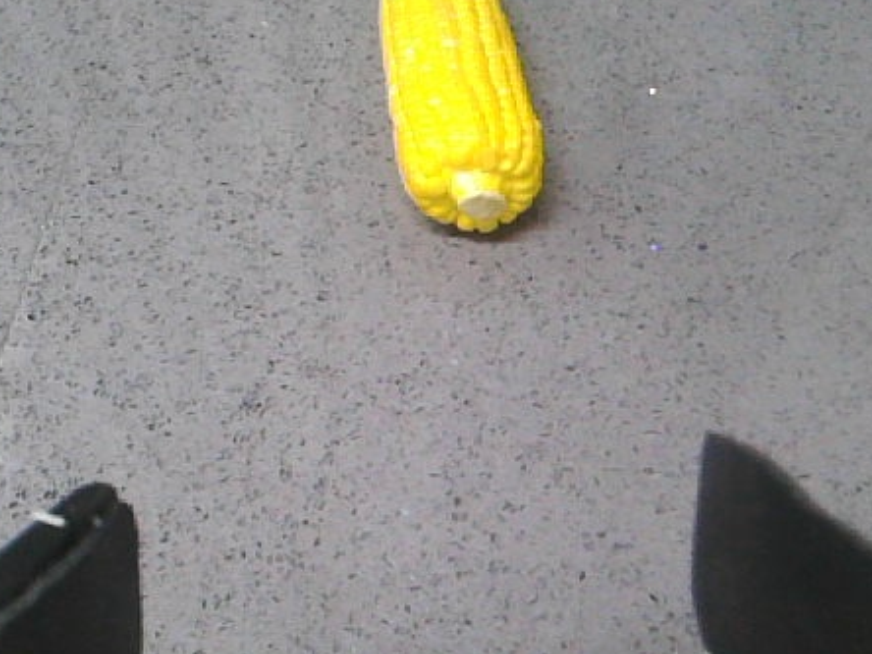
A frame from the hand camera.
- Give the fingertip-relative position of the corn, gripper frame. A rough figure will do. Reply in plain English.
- 1 inch right, 0 inches up and 9 inches forward in the gripper frame.
